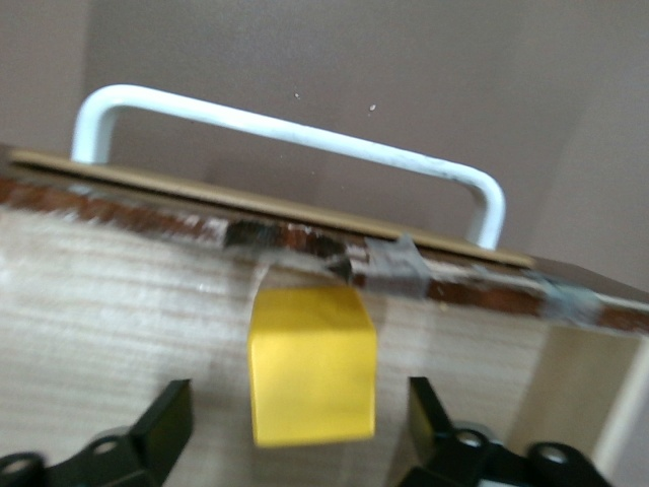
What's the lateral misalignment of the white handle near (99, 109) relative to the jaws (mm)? 67 left
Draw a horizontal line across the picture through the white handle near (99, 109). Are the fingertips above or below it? Below
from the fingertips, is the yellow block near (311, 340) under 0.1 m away Yes
